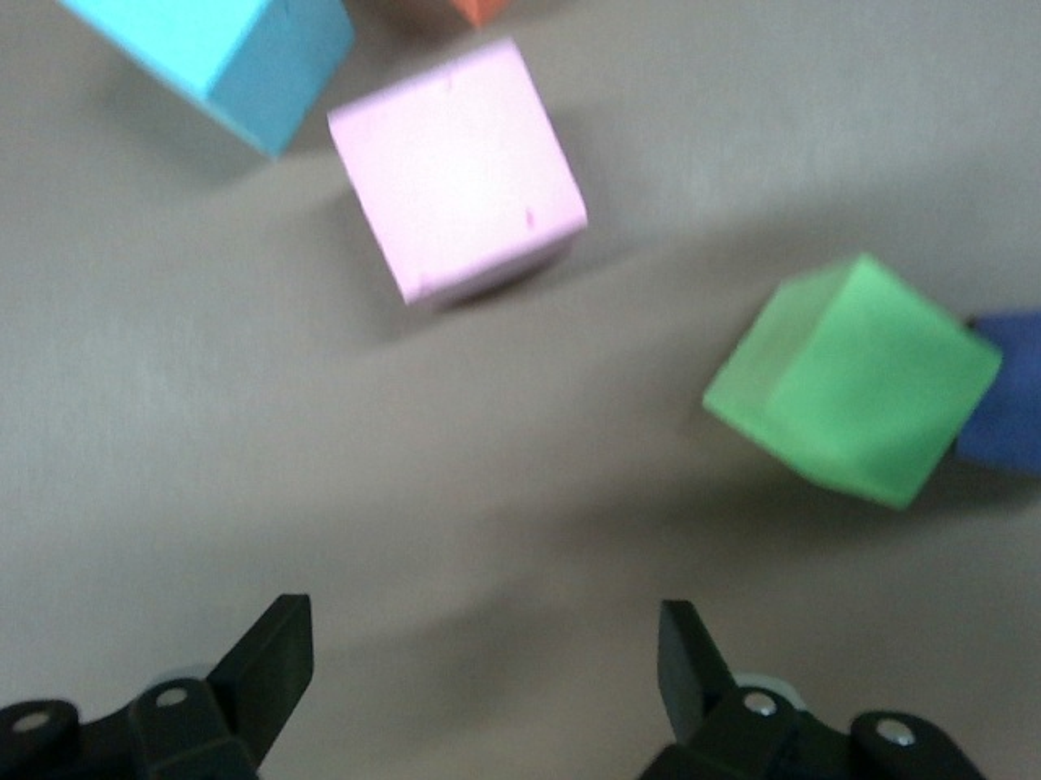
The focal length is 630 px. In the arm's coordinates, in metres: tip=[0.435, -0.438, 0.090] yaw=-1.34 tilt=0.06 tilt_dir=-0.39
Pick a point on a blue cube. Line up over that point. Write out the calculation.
Blue cube: pixel (999, 437)
Where the gripper would land: (492, 538)
Gap right in the picture ≈ 0.199 m
Gap up in the picture ≈ 0.039 m
Picture right, in the arm's axes = (cos(yaw), sin(yaw)) = (cos(-1.34), sin(-1.34)) = (0.229, -0.973)
Picture up, in the arm's axes = (-sin(yaw), cos(yaw)) = (0.973, 0.229)
Move = gap right * picture right + gap up * picture up = 0.199 * (0.229, -0.973) + 0.039 * (0.973, 0.229) = (0.084, -0.185) m
Target = tip + move = (0.435, -0.438) + (0.084, -0.185) = (0.519, -0.623) m
Distance to move = sqrt(0.084^2 + (-0.185)^2) = 0.203 m
Already lined up (within 0.02 m)? 0.203 >= 0.02, so no
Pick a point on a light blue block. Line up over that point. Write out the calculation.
Light blue block: pixel (254, 60)
Where the gripper would land: (492, 538)
Gap right in the picture ≈ -0.072 m
Gap up in the picture ≈ 0.171 m
Picture right, in the arm's axes = (cos(yaw), sin(yaw)) = (cos(-1.34), sin(-1.34)) = (0.229, -0.973)
Picture up, in the arm's axes = (-sin(yaw), cos(yaw)) = (0.973, 0.229)
Move = gap right * picture right + gap up * picture up = -0.072 * (0.229, -0.973) + 0.171 * (0.973, 0.229) = (0.150, 0.109) m
Target = tip + move = (0.435, -0.438) + (0.150, 0.109) = (0.585, -0.329) m
Distance to move = sqrt(0.150^2 + 0.109^2) = 0.185 m
Already lined up (within 0.02 m)? 0.185 >= 0.02, so no
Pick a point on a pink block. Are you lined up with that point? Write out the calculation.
Pink block: pixel (452, 158)
Where the gripper would land: (492, 538)
Gap right in the picture ≈ -0.008 m
Gap up in the picture ≈ 0.136 m
Picture right, in the arm's axes = (cos(yaw), sin(yaw)) = (cos(-1.34), sin(-1.34)) = (0.229, -0.973)
Picture up, in the arm's axes = (-sin(yaw), cos(yaw)) = (0.973, 0.229)
Move = gap right * picture right + gap up * picture up = -0.008 * (0.229, -0.973) + 0.136 * (0.973, 0.229) = (0.130, 0.039) m
Target = tip + move = (0.435, -0.438) + (0.130, 0.039) = (0.565, -0.399) m
Distance to move = sqrt(0.130^2 + 0.039^2) = 0.136 m
Lined up (within 0.02 m)? 0.136 >= 0.02, so no
